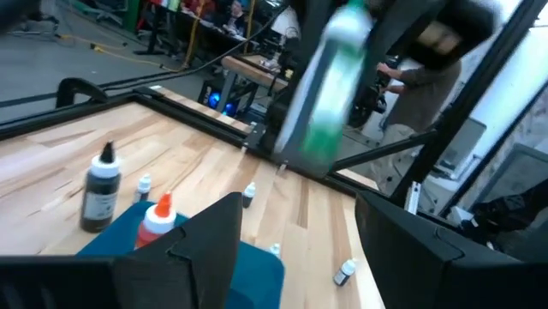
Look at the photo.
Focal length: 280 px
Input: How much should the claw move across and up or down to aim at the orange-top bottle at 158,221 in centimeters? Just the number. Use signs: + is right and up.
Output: -12.1, -9.1
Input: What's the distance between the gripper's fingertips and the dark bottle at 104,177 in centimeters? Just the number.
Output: 28.1
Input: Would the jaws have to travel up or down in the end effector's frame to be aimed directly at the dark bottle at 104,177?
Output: down
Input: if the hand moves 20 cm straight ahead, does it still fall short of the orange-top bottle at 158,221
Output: no
